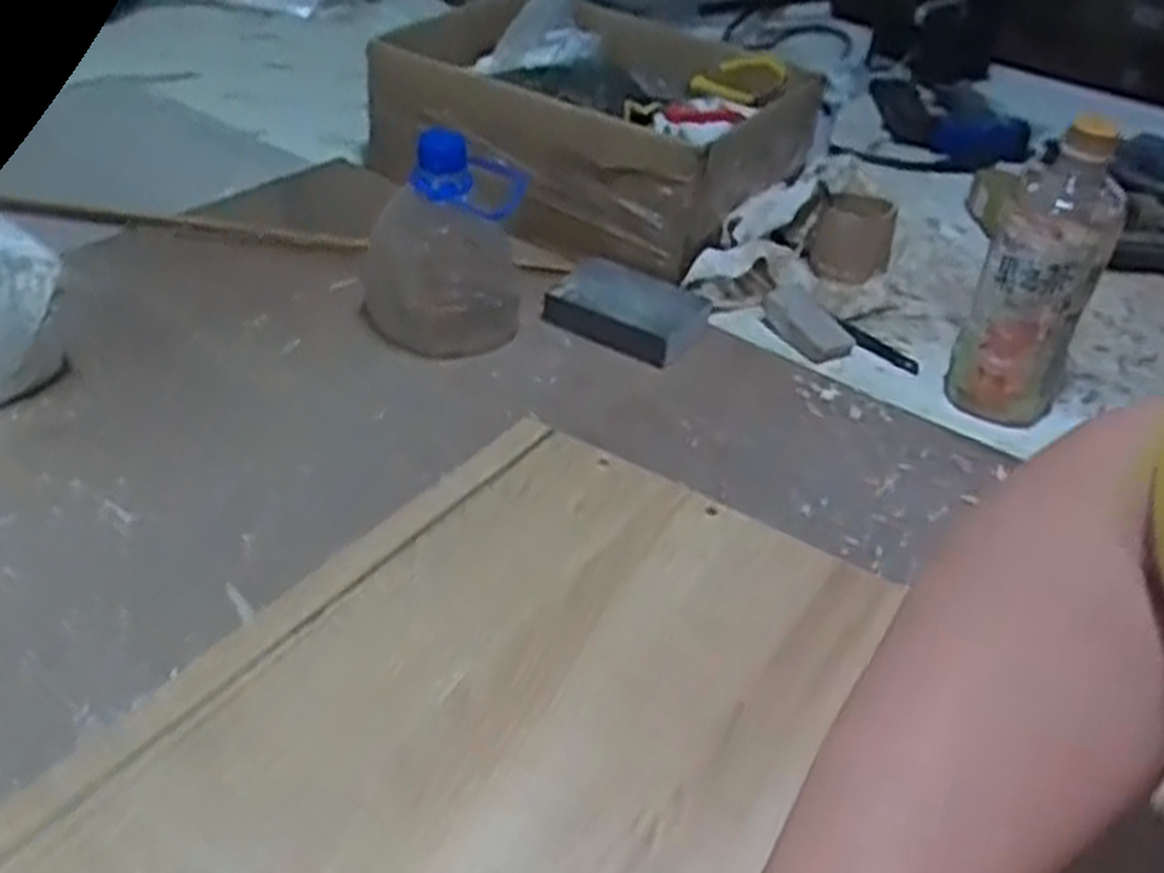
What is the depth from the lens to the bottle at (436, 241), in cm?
70.1
